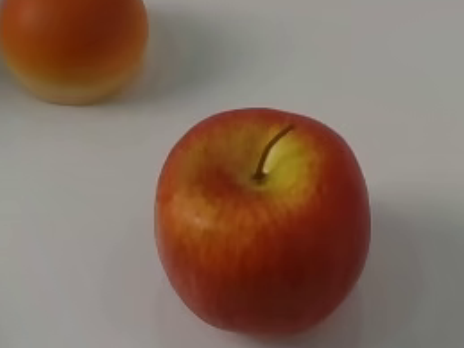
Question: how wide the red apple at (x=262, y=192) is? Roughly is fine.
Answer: I'd estimate 74 millimetres.

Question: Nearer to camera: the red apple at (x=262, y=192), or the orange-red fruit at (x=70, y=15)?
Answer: That would be the red apple.

